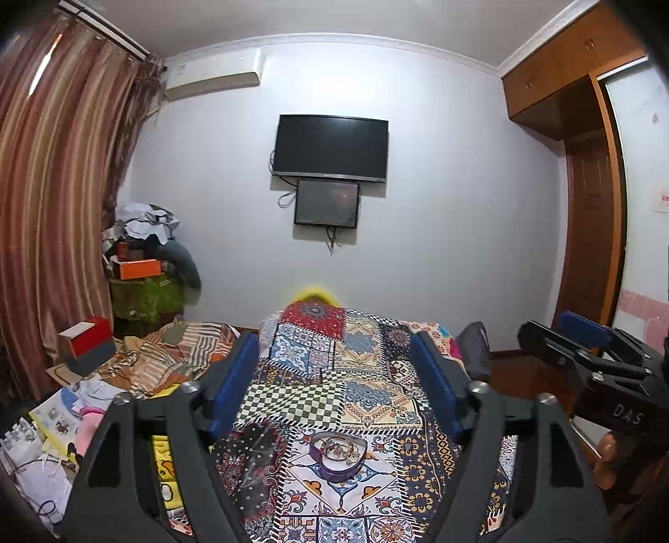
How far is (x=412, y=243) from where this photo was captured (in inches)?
65.01

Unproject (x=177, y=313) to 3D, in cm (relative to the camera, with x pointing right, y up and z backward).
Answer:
(-116.5, -32.9, -161.2)

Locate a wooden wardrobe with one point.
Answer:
[586, 209]

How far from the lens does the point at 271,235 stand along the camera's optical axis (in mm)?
1648

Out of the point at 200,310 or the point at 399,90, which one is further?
the point at 200,310

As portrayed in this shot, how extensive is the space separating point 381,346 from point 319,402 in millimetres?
458

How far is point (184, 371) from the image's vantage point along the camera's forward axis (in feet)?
2.540

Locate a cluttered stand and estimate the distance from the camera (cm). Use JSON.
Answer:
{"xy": [146, 288], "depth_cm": 125.1}

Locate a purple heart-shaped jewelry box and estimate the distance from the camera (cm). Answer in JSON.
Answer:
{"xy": [340, 456], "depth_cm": 34.4}

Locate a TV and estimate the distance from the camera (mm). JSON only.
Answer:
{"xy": [330, 148], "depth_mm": 1490}

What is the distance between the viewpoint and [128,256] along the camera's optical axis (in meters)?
1.204

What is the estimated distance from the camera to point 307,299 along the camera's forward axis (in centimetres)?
172.1

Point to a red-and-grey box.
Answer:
(86, 345)

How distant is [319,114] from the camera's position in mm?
1452

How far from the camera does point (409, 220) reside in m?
1.627

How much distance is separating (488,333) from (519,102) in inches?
74.12

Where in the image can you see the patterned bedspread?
[335,376]

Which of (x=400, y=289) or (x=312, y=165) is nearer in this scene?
(x=312, y=165)

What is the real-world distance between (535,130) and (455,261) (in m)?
1.461

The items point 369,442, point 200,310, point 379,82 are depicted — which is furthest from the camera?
point 200,310

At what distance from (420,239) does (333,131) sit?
908 mm

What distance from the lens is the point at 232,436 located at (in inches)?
15.75

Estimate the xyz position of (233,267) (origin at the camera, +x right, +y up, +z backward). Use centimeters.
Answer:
(-70.5, 0.9, -168.1)
